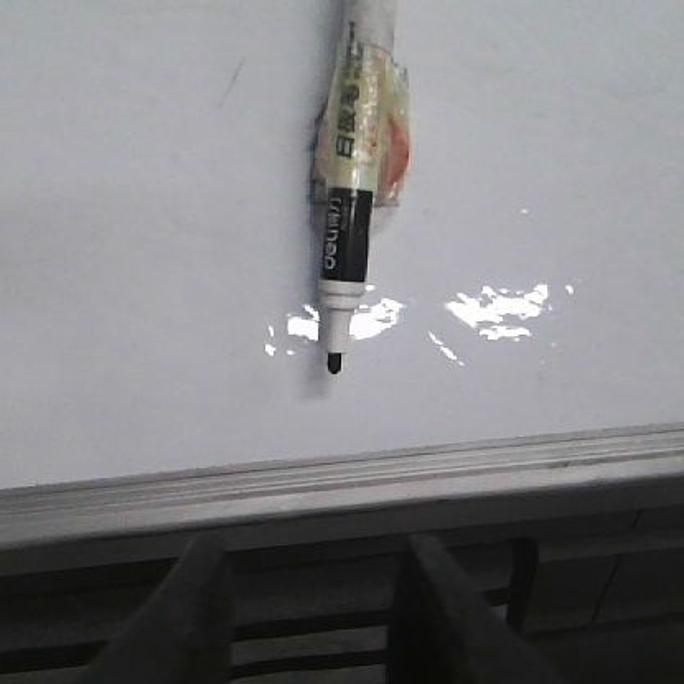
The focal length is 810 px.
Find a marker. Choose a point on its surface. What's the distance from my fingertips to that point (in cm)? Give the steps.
Where the fingertips would meet: pixel (313, 593), depth ≈ 11.6 cm
Marker: pixel (353, 147), depth ≈ 24.1 cm
Ahead = object depth − fingertip depth = 24.1 − 11.6 = 12.5 cm
Right of the fingertips ≈ 1.1 cm
Down from the fingertips ≈ -9.7 cm
Distance = √(ahead² + right² + down²) = √(12.5² + 1.1² + (-9.7)²) = 15.9 cm
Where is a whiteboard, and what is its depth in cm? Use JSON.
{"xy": [53, 264], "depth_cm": 26.1}
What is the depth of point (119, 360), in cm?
26.5
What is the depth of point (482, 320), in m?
0.276
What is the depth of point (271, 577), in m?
0.371
